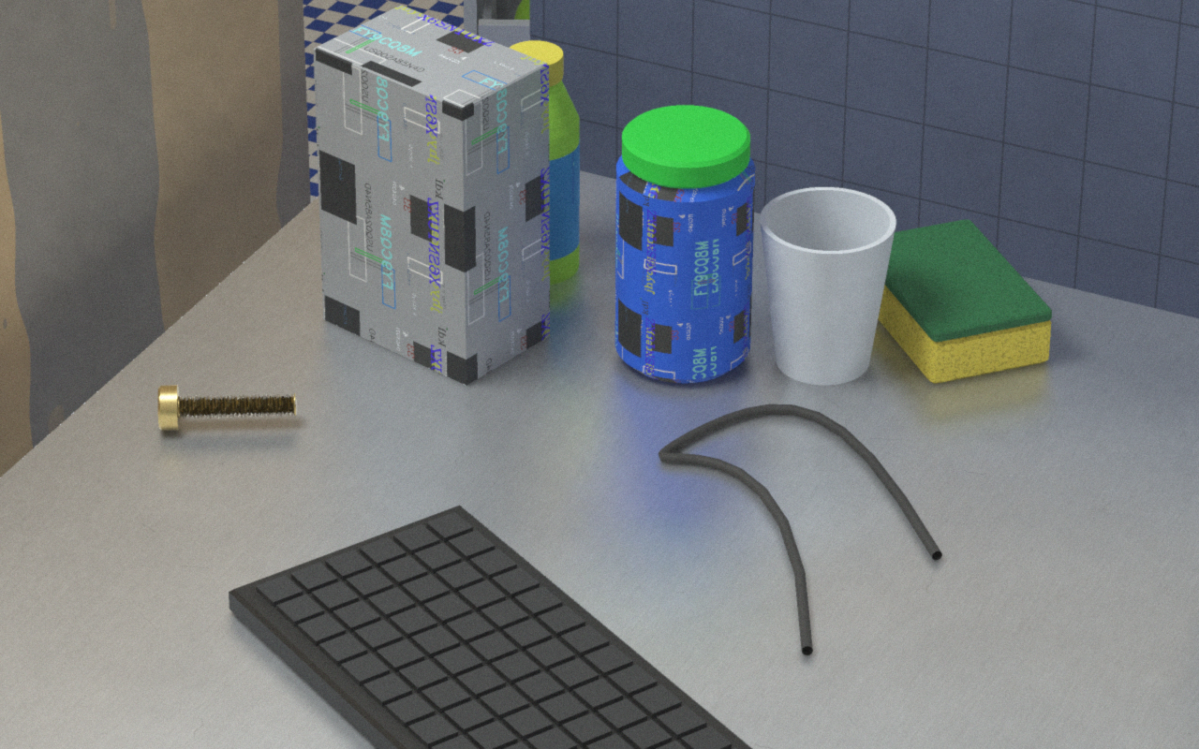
**What's the range from the camera to the jar at (684, 243), in m?**
2.04

**For this image, is the cup at (825, 280) less than 2.9 m away from the camera? Answer yes or no.**
yes

**Determine whether pixel (841, 318) is located at a distance greater than 4.8 m from the camera. Answer yes or no.**
no

**How far off is the sponge at (961, 304) from whoever took this picture, in m?**
2.10

**If I drew a straight line from the bolt at (216, 407) to the cup at (825, 280), how long would it be, in m?**
0.31

**I'm trying to figure out if the bolt at (216, 407) or pixel (597, 120) is closer to the camera. Which?**
bolt at (216, 407)

**Given 1 m, is pixel (806, 606) nearer the camera than that? Answer yes or no.**
no

**What's the depth of pixel (1191, 86) in this frame, in m?**
2.30

